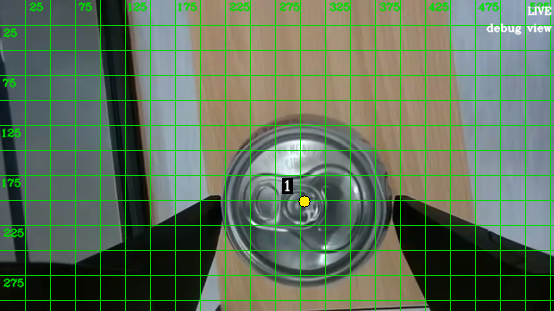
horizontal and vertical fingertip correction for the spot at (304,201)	left: 0.1 inches, up: 0.5 inches
